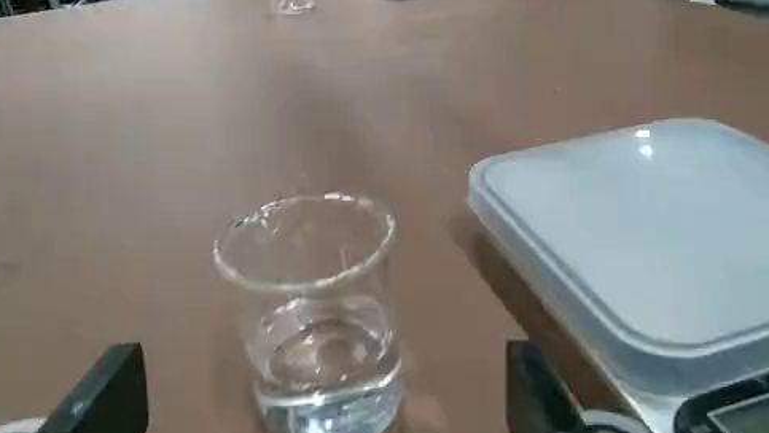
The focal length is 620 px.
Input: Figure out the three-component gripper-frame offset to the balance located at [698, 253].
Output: right 12.9 centimeters, up 0.1 centimeters and forward 6.8 centimeters
